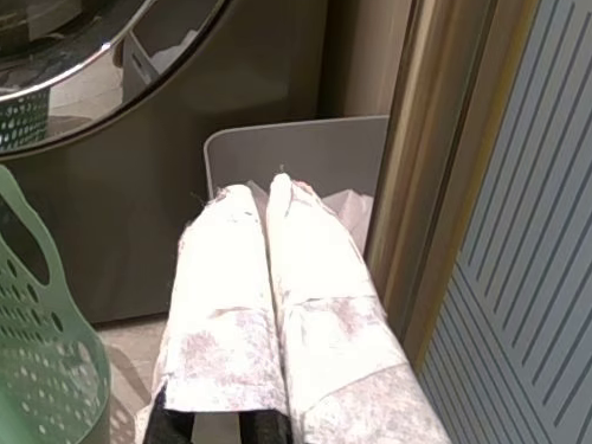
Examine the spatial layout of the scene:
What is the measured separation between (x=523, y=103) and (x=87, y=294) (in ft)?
2.087

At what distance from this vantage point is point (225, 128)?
779 millimetres

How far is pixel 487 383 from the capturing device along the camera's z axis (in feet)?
1.394

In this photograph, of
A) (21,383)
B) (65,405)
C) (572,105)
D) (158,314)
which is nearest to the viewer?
(572,105)

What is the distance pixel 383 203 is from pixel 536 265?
90 millimetres

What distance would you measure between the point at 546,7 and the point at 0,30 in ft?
1.549

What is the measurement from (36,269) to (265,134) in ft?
0.834

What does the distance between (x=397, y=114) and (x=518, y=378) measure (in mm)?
170

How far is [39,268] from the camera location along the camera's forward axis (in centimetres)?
69.0

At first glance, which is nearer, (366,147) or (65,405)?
(65,405)

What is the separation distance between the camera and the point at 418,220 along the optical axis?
0.319 metres

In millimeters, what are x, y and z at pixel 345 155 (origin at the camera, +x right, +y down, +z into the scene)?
(47, -66, 786)

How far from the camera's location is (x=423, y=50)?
0.879ft

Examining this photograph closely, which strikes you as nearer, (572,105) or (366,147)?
(572,105)

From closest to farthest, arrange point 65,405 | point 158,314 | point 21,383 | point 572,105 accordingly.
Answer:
point 572,105 < point 65,405 < point 21,383 < point 158,314

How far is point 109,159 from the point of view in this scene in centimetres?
75.2

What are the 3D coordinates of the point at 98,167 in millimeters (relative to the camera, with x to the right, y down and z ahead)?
(-199, -54, 754)

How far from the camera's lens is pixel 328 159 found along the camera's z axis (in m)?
0.782

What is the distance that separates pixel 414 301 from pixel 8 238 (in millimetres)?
408

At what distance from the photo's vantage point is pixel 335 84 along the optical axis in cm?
81.8

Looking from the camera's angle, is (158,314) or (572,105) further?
(158,314)

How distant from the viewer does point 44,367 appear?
0.688 meters

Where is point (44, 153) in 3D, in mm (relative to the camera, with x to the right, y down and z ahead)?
(-243, -66, 716)
